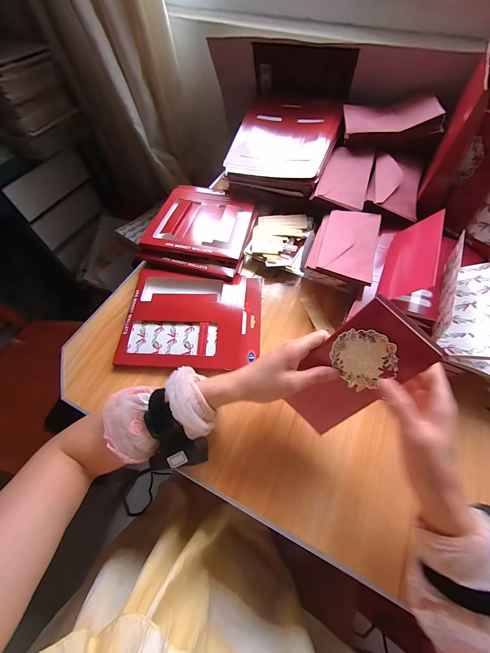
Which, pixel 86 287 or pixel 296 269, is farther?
pixel 86 287

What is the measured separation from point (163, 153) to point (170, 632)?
1.067 metres

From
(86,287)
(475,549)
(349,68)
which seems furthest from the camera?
(86,287)

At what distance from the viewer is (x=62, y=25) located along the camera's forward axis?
0.750m

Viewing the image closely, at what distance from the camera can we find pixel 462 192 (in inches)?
18.66

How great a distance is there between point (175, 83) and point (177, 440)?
0.924 m

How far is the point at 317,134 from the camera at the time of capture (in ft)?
1.879

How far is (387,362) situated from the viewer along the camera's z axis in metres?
0.281

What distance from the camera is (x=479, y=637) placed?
224mm

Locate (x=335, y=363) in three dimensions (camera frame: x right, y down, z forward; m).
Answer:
(0.107, 0.044, 0.313)

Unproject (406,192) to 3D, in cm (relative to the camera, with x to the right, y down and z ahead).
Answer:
(32.8, -27.0, 53.0)

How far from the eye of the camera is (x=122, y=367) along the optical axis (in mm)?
428

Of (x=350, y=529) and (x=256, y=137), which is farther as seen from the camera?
(x=256, y=137)

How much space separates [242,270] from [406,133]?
1.476 ft

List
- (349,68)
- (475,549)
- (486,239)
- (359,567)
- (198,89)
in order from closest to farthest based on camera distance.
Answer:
(475,549), (359,567), (486,239), (349,68), (198,89)

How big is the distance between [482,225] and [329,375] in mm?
416

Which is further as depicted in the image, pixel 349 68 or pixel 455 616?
pixel 349 68

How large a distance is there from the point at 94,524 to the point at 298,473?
889 millimetres

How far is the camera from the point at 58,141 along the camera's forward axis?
0.827m

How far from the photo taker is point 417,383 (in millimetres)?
290

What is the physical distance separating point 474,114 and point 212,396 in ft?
1.851

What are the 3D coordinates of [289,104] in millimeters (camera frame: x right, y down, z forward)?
(107, -536, 633)

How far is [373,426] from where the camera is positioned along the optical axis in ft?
1.242
